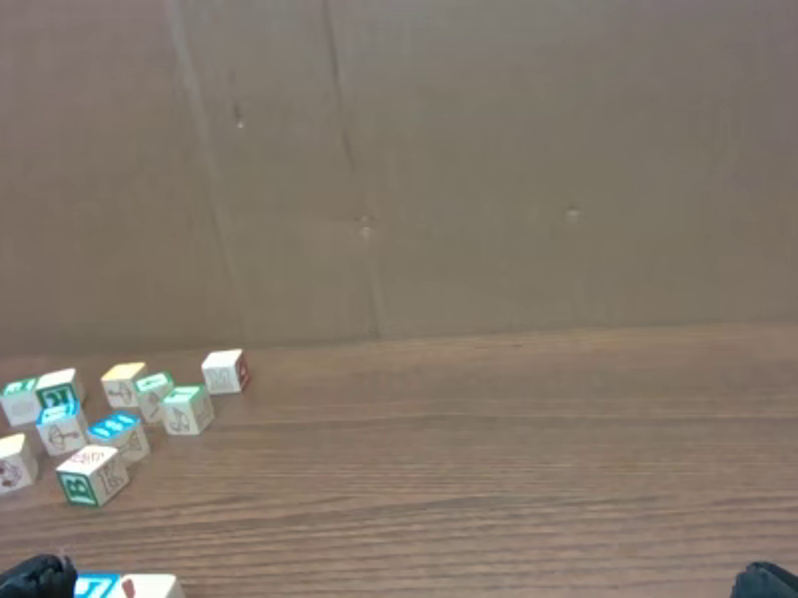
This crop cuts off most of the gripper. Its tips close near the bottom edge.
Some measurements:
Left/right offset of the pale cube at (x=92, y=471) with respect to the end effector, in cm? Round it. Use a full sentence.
Measured sideways from the fingers, the position of the pale cube at (x=92, y=471) is 23 centimetres to the left.
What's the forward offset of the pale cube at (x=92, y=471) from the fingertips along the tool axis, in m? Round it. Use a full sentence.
The pale cube at (x=92, y=471) lies ahead of the gripper tips, along the gripper axis, by 0.29 metres.
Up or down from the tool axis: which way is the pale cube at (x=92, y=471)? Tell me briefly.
It's down.
